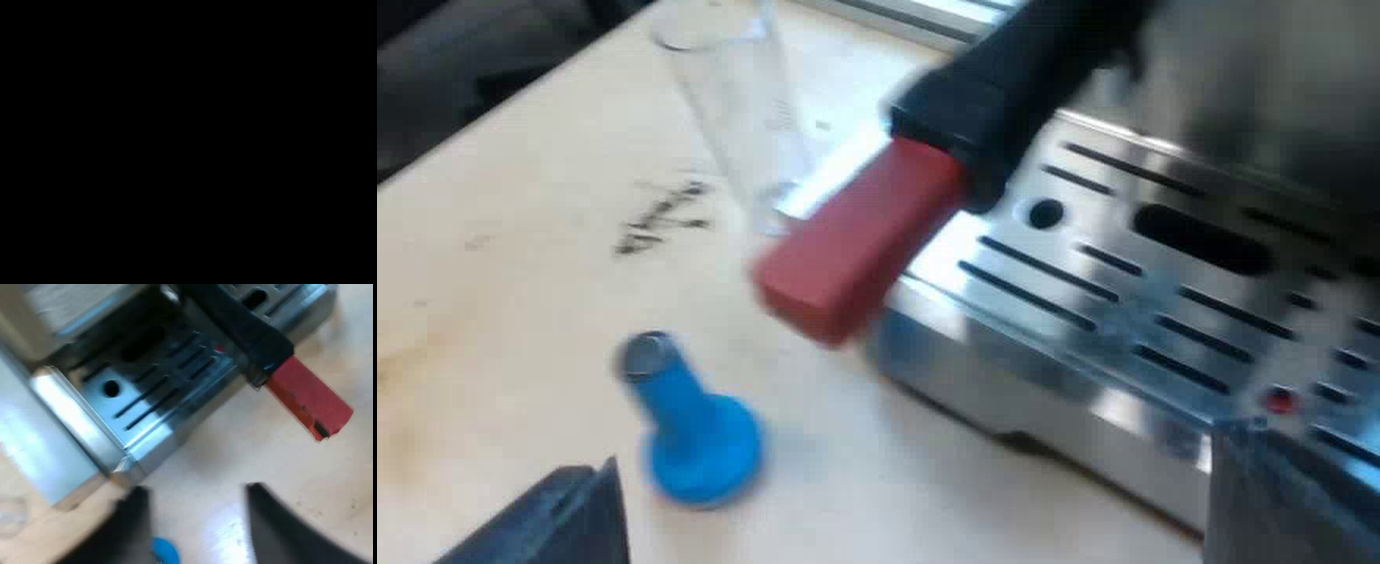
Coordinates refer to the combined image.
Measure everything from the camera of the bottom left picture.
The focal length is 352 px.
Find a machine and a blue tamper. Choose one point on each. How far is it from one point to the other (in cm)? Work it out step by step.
Machine: at (64, 430), depth ≈ 32.6 cm
Blue tamper: at (166, 552), depth ≈ 33.3 cm
Difference across the image ≈ 14.8 cm
Depth difference = 33.3 − 32.6 = 0.7 cm
Total distance = √(difference across the image² + depth difference²) = √(14.8² + 0.7²) = 14.8 cm
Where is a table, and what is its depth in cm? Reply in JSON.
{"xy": [261, 459], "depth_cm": 38.1}
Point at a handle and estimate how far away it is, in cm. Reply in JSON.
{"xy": [244, 324], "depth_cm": 20.3}
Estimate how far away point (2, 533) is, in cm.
34.4
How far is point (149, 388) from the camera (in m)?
0.338
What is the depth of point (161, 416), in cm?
33.2
